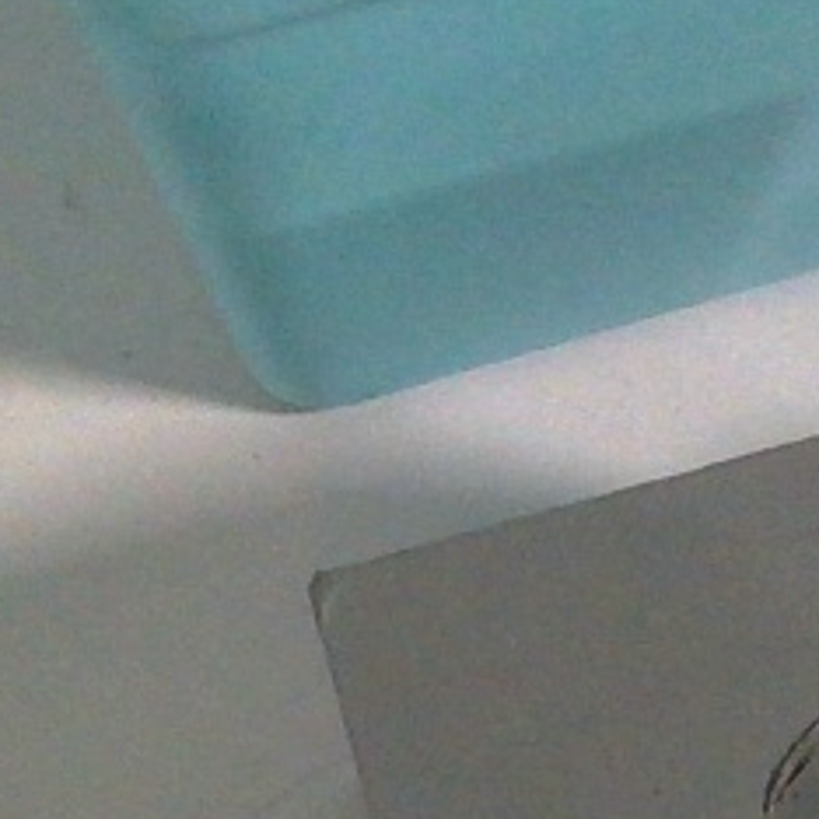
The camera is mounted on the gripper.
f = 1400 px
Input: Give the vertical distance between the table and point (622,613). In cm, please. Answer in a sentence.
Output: Point (622,613) is 8.0 centimeters above the table.
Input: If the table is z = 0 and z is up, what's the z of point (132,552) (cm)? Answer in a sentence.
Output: Point (132,552) is 0.0 centimeters above the table.
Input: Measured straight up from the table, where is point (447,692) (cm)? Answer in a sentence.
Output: Point (447,692) is 8.0 centimeters above the table.
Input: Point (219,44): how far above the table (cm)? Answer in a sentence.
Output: Relative to the table, the height of point (219,44) is 8.7 centimeters.
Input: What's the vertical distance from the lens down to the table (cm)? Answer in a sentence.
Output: The camera is 17.8 centimeters above the table.
